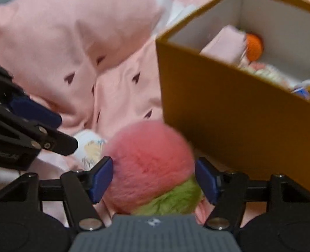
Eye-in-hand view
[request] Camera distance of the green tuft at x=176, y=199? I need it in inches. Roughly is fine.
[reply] about 5in
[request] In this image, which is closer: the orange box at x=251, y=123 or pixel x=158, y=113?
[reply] the orange box at x=251, y=123
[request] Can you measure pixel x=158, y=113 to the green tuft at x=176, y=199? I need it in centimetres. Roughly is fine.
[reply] about 14cm
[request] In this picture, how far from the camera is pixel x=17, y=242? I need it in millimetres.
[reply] about 44mm
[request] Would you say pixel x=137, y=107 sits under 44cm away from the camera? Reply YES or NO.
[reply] YES
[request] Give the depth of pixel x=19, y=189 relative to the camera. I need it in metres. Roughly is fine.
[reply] about 0.07m
